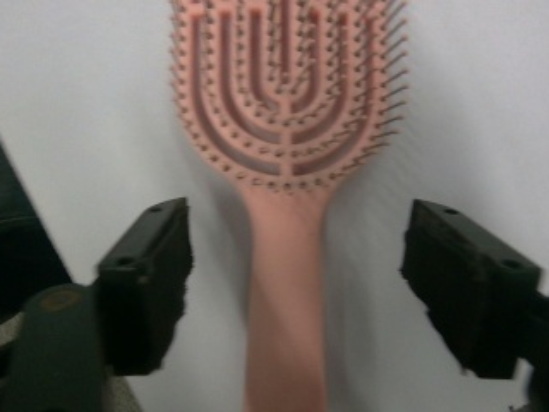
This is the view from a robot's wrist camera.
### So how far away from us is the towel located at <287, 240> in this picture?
No towel visible.

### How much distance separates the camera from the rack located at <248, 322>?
Not in frame.

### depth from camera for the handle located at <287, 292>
11.8 cm.

